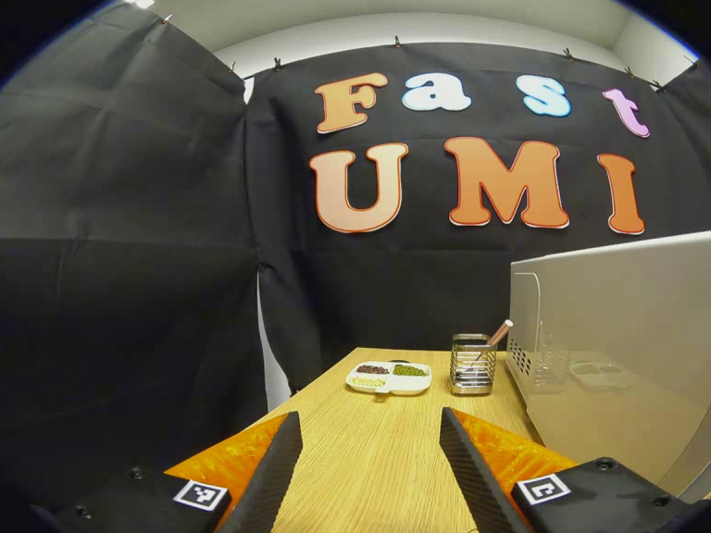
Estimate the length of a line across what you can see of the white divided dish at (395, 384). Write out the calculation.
Actual size ≈ 16.4 cm
Edges: (347, 376), (430, 380)
Size in pixels = √((430 - 347)² + (380 - 376)²) = 83 px
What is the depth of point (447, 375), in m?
0.60
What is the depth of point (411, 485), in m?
0.23
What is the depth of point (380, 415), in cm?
41.5
